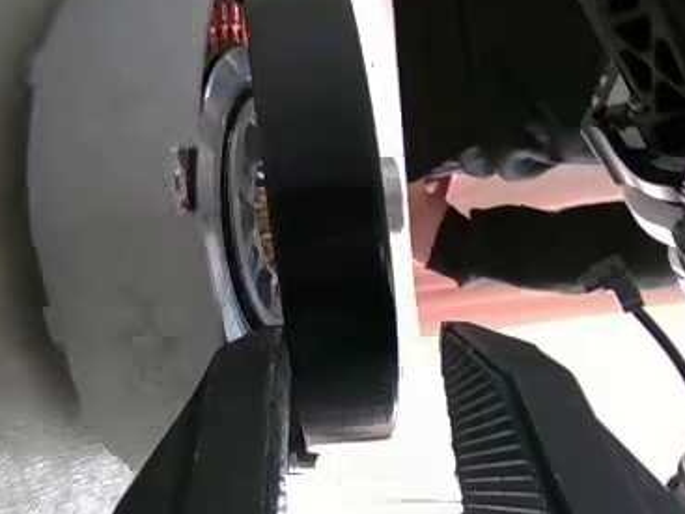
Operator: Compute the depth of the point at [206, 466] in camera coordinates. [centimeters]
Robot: Approx. 7 cm
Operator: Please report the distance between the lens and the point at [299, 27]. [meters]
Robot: Approx. 0.10 m
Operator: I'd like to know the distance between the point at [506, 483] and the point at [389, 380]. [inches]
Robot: Approx. 1 in
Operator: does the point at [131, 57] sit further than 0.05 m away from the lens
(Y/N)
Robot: Y
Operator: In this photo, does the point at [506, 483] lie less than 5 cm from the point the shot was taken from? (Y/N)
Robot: N
